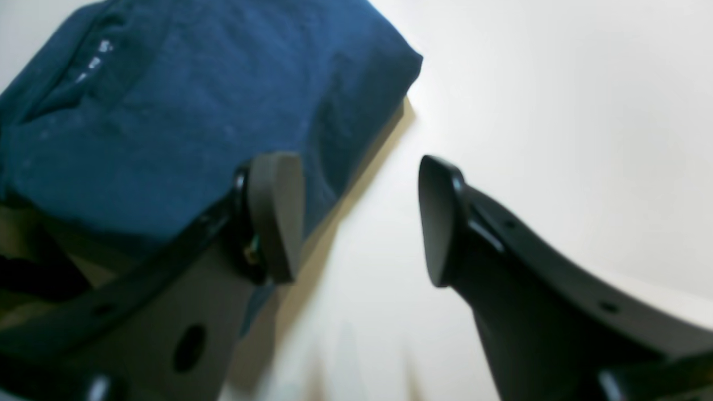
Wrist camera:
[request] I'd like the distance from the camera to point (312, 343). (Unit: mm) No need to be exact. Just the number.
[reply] 186
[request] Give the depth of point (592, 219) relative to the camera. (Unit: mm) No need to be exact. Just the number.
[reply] 210
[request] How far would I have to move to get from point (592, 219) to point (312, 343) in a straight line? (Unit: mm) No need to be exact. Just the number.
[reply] 203
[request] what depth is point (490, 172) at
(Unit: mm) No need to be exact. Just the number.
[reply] 218
